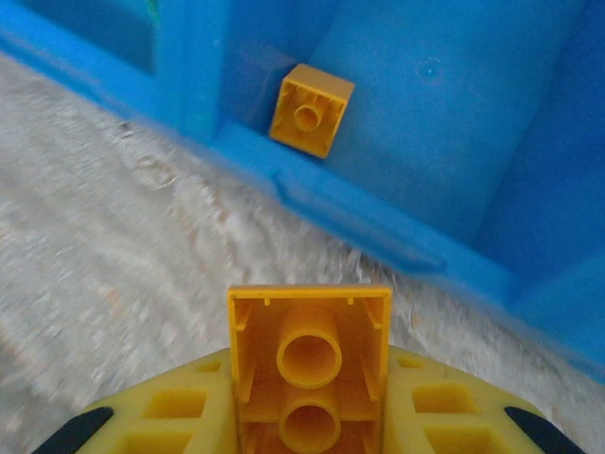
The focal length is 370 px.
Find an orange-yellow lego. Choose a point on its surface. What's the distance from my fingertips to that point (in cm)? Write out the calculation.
Where the fingertips would meet: pixel (307, 367), depth: about 9.3 cm
Orange-yellow lego: pixel (314, 96), depth: about 17.7 cm
Ahead = object depth - fingertip depth = 17.7 - 9.3 = 8.4 cm
Right of the fingertips: about 0.4 cm
Down from the fingertips: about -9.8 cm
Total distance = sqrt(ahead^2 + right^2 + down^2) = sqrt(8.4^2 + 0.4^2 + (-9.8)^2) = 12.9 cm
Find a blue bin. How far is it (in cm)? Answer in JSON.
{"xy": [463, 172], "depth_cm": 20.1}
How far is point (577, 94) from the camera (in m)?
0.18
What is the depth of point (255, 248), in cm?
19.3
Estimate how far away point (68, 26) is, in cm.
20.2
